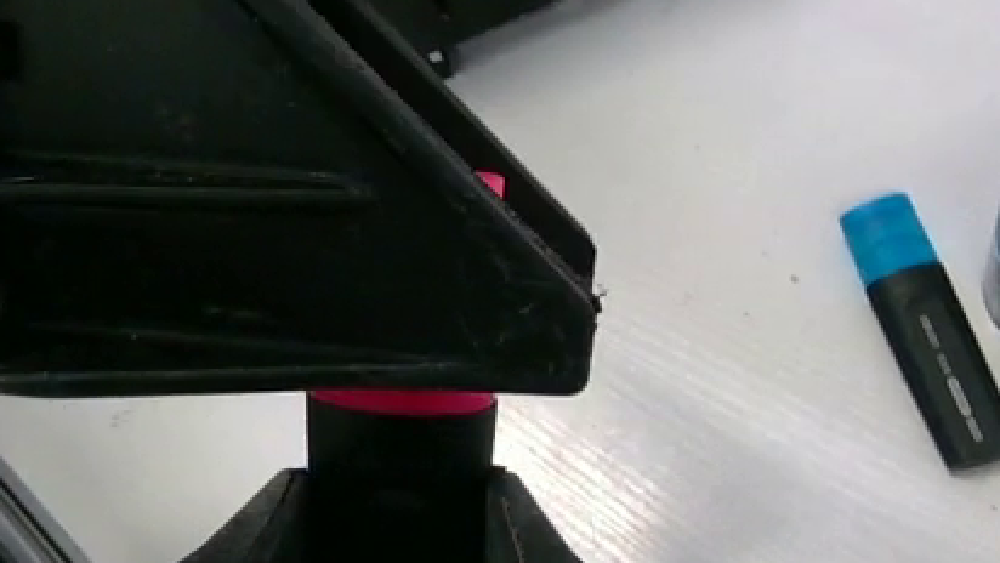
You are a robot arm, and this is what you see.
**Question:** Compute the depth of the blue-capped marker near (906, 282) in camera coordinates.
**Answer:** 33.8 cm.

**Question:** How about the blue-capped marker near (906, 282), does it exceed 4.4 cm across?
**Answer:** No.

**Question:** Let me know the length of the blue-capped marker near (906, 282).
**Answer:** 10.3 cm.

